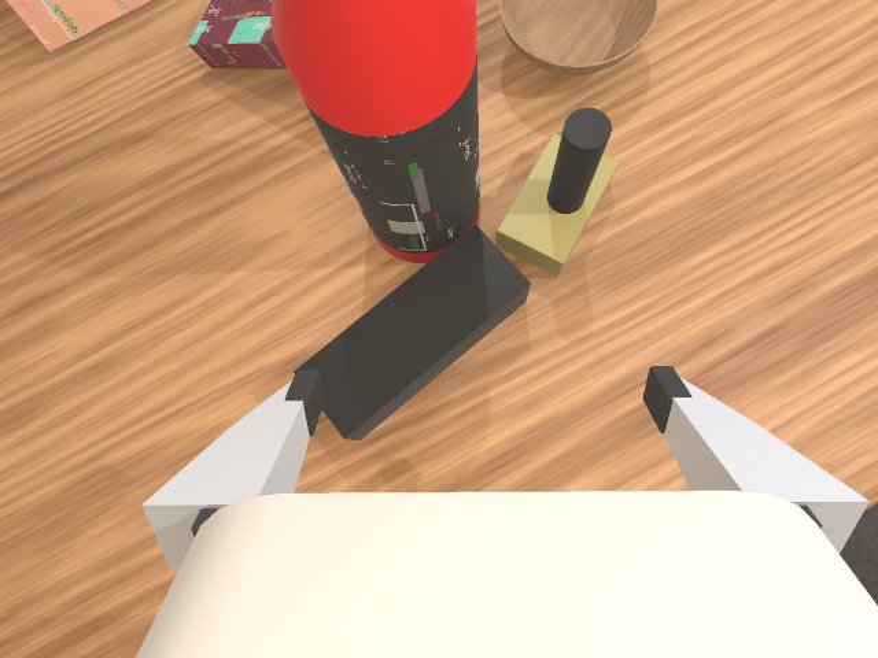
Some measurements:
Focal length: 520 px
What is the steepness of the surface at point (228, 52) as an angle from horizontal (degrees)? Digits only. 90
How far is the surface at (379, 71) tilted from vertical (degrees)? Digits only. 25
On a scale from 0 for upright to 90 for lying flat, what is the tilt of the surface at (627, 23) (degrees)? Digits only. 43
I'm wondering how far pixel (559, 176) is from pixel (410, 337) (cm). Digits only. 10.0
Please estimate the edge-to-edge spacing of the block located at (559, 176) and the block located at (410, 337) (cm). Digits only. 0.9
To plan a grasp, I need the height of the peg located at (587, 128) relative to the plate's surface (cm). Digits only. 5.9
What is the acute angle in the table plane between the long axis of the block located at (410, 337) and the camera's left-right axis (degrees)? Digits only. 40
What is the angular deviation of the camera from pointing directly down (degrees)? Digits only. 14
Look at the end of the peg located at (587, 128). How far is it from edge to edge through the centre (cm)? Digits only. 1.9
